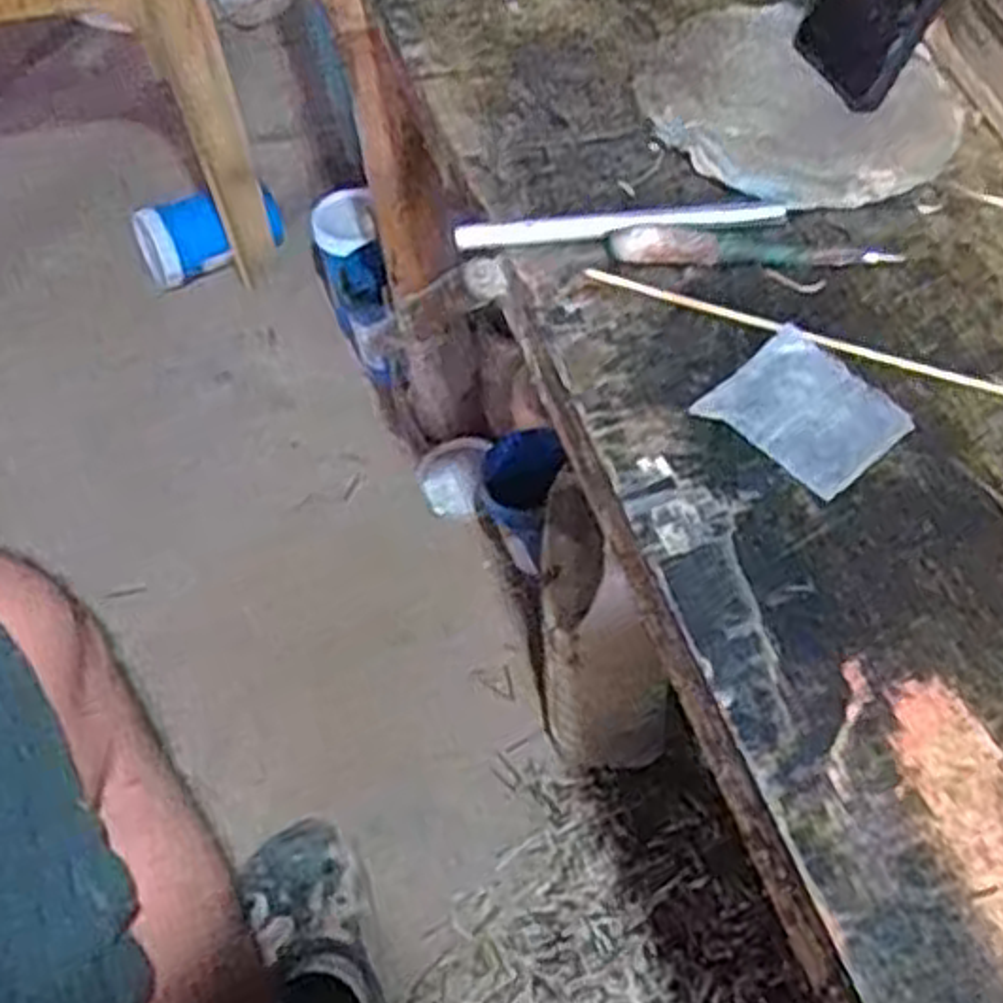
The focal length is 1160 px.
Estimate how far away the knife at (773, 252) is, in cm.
55.8
